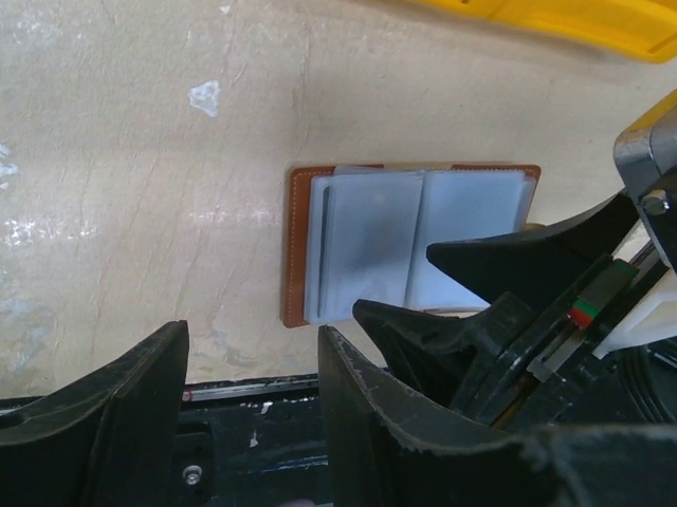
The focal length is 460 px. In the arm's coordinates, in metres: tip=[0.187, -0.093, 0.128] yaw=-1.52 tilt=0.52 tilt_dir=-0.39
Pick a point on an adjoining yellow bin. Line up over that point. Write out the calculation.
Adjoining yellow bin: at (646, 29)
Where the gripper would land: (209, 223)
Offset right in the picture ≈ 0.222 m
Offset up in the picture ≈ 0.104 m
Picture right, in the arm's axes = (cos(yaw), sin(yaw)) = (cos(-1.52), sin(-1.52)) = (0.051, -0.999)
Picture up, in the arm's axes = (-sin(yaw), cos(yaw)) = (0.999, 0.051)
Move = offset right × picture right + offset up × picture up = 0.222 × (0.051, -0.999) + 0.104 × (0.999, 0.051) = (0.115, -0.216) m
Target = tip + move = (0.187, -0.093) + (0.115, -0.216) = (0.302, -0.309) m
Distance to move = √(0.115² + (-0.216)²) = 0.245 m
Lined up already (within 0.02 m)? 0.245 ≥ 0.02, so no
